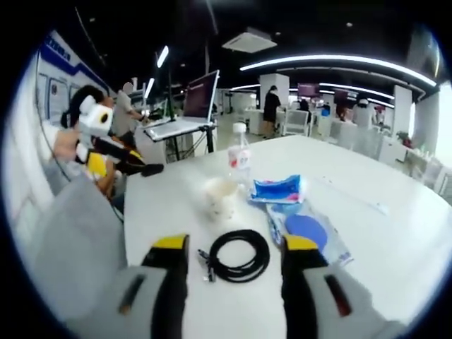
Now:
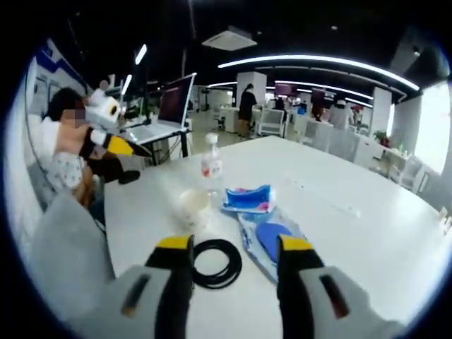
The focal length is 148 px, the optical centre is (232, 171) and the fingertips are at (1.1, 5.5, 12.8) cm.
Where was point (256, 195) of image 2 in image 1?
[285, 186]
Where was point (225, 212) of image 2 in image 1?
[253, 204]
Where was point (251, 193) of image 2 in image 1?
[280, 184]
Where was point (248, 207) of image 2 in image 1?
[277, 198]
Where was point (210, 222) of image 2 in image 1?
[237, 212]
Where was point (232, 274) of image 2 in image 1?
[259, 267]
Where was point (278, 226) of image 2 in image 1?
[308, 218]
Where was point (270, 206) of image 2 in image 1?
[300, 197]
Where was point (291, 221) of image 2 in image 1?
[321, 214]
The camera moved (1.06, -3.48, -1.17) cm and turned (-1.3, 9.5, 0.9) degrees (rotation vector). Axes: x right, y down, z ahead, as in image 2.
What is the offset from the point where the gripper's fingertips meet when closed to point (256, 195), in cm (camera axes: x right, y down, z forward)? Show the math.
Match in image 1: (285, 186)
Lens distortion: small
With the camera's turn undone = (285, 186) rotated by (1.3, -9.5, -0.9) degrees = (259, 181)
Disparity in y = 181 − 195 = -14 px
Pixels from centre = 181 − 171 = 10 px
Depth = (focal length × move down − pixels from centre × move ahead) ÷ disparity = (148 × (-3.48) − 10 × (-1.17)) ÷ (-14) = (-515.04 − (-11.7)) ÷ (-14) = -503.34 ÷ (-14) = 36.0 cm
Right of the camera ≈ 5.7 cm
Down from the camera ≈ 6.0 cm
From the fingertips = (right, down, depth) − fingertips = (5.7, 6.0, 36.0) − (1.1, 5.5, 12.8) = (4.6, 0.5, 23.2) cm
Between the fingers? no
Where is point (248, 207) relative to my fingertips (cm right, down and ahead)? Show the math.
Match in image 1: (277, 198)
Lens distortion: small
With the camera's turn undone = (277, 198) rotated by (1.3, -9.5, -0.9) degrees = (252, 193)
Disparity in y = 193 − 207 = -14 px
Pixels from centre = 193 − 171 = 22 px
Depth = (focal length × move down − pixels from centre × move ahead) ÷ disparity = (148 × (-3.48) − 22 × (-1.17)) ÷ (-14) = (-515.04 − (-25.74)) ÷ (-14) = -489.3 ÷ (-14) = 35.0 cm
Right of the camera ≈ 3.9 cm
Down from the camera ≈ 8.6 cm
From the fingertips = (right, down, depth) − fingertips = (3.9, 8.6, 35.0) − (1.1, 5.5, 12.8) = (2.8, 3.1, 22.2) cm
Between the fingers? no
